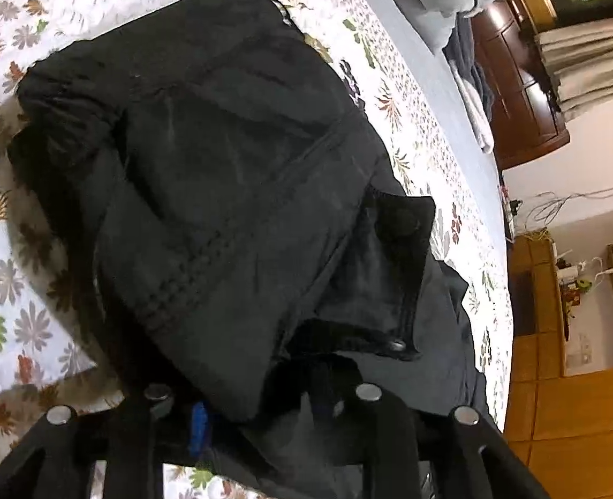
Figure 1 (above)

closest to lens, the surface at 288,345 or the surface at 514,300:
the surface at 288,345
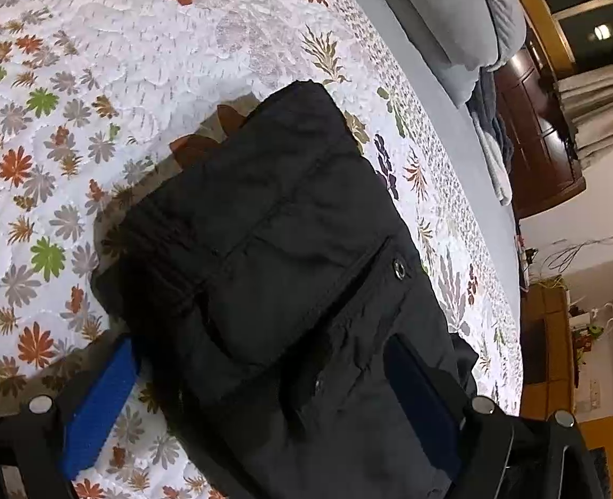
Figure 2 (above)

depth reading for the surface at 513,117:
1490 mm
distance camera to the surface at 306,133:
156 mm
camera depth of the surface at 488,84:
1138 mm
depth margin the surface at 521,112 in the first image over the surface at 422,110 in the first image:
921 mm
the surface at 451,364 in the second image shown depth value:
259 mm
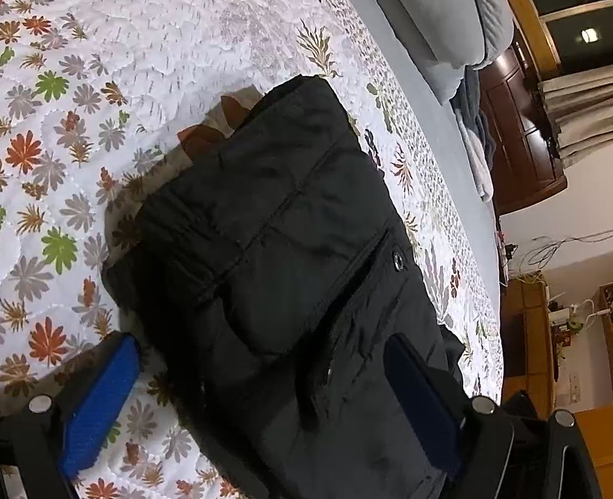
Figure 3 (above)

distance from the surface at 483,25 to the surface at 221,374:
1188 mm
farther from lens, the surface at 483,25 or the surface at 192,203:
the surface at 483,25
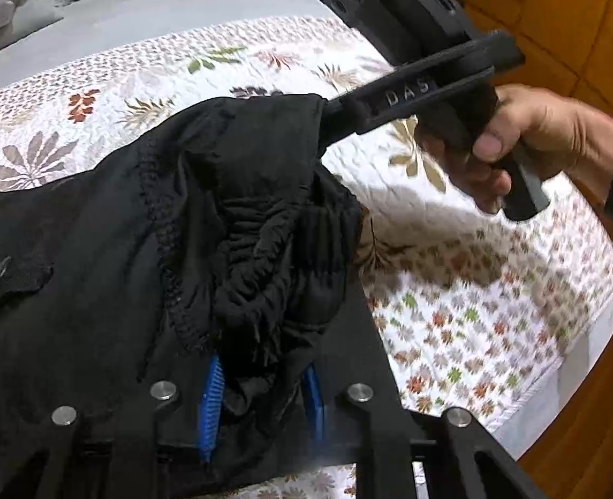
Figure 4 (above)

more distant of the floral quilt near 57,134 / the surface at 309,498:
the floral quilt near 57,134
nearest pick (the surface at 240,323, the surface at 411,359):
the surface at 240,323
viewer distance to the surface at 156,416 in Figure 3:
103 mm
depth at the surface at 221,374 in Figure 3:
98 mm
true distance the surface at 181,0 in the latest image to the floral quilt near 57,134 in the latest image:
701 mm
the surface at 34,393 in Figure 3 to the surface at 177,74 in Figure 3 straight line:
159 mm
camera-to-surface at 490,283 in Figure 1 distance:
753 mm
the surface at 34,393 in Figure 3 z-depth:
69 mm
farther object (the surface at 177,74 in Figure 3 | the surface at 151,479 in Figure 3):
the surface at 177,74 in Figure 3
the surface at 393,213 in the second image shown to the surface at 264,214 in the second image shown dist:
101 mm
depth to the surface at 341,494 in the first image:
148 mm
